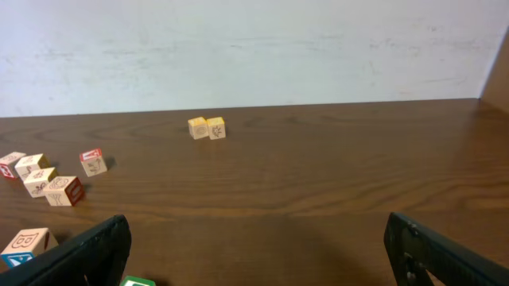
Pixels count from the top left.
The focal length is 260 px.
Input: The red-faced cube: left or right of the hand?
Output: The answer is left.
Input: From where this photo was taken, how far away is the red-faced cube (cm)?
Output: Roughly 40 cm from the viewpoint.
